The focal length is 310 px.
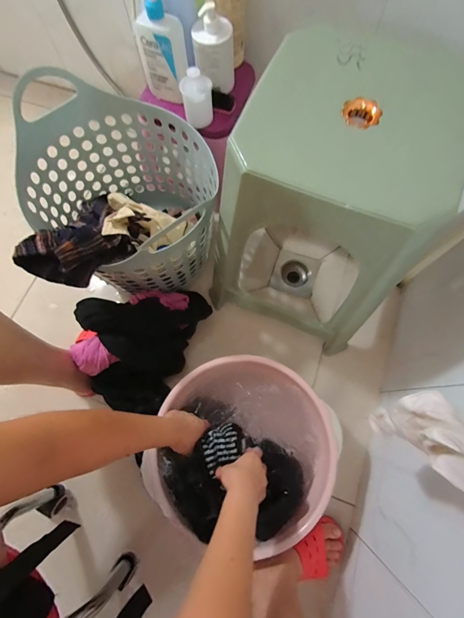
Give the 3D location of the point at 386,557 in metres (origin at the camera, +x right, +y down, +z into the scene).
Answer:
(0.268, 0.430, 0.529)

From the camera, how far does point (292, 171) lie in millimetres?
572

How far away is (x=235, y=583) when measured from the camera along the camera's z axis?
13.49 inches

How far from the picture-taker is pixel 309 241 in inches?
35.75

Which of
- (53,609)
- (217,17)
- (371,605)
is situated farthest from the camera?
(217,17)

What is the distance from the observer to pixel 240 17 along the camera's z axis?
2.140 ft

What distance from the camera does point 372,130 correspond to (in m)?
0.544

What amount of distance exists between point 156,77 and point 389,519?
3.309 feet

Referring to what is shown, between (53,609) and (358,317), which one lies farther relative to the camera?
(358,317)

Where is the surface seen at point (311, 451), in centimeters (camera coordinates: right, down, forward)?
(16.9, 30.4, 65.4)

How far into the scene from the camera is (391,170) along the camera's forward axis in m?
0.566

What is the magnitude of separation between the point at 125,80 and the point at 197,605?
1.457m

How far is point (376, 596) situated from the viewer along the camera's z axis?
524mm

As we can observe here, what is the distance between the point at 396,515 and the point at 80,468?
1.740ft

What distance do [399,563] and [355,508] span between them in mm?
216

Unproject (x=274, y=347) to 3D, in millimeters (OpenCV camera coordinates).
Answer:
(109, 99, 794)

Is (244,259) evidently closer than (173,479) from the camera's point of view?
No

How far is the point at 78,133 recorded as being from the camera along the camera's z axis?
0.694 meters

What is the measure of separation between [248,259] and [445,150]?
0.487 meters

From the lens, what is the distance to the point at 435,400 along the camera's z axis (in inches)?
11.04

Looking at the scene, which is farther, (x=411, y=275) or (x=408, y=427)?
(x=411, y=275)

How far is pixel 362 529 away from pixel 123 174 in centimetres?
101.6

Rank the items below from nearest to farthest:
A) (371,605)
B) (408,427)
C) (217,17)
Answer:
1. (408,427)
2. (371,605)
3. (217,17)
